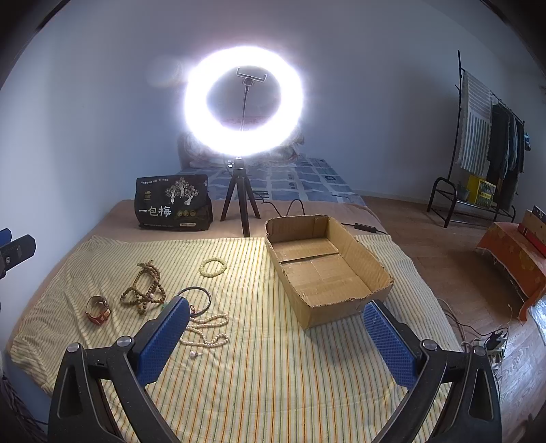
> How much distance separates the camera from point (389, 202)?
175 cm from the camera.
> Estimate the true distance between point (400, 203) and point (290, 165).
Around 119 cm.
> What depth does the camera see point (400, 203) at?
Approximately 174 cm.
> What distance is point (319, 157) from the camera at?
Roughly 169 cm.
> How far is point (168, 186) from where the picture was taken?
The camera is 52 cm from point (168, 186).
